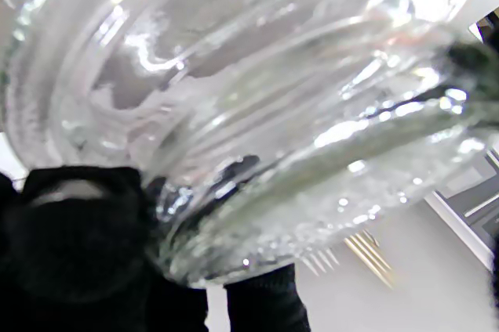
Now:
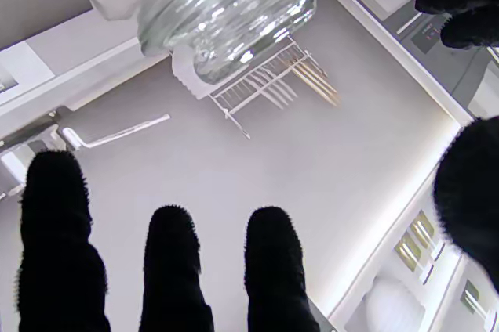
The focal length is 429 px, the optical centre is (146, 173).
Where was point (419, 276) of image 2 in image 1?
out of view
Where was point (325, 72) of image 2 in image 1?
[378, 243]
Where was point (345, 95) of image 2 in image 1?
[404, 277]
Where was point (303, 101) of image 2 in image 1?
[348, 273]
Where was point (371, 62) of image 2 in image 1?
[436, 243]
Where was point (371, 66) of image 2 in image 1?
[436, 248]
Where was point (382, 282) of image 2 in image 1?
out of view
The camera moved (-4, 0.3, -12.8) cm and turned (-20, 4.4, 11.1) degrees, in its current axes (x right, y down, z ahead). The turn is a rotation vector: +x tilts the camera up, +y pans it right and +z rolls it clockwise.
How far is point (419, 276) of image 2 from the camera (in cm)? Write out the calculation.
Same point in image 1: out of view, so can't triangulate
Depth ≈ 58.9 cm
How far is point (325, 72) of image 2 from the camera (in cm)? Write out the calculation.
Same point in image 1: (378, 243)
Lens distortion: small
With the camera's turn undone = (378, 243) rotated by (20, -4.4, -11.1) degrees = (336, 50)
Parallax in y = 50 − 72 = -22 px
Pixels from centre = 50 − 173 = -123 px
Depth = (focal length × move down − pixels from centre × move ahead) ÷ parallax = (429 × 0.3 − (-123) × (-12.8)) ÷ (-22) = (128.7 − 1574.4) ÷ (-22) = -1445.7 ÷ (-22) = 65.7 cm
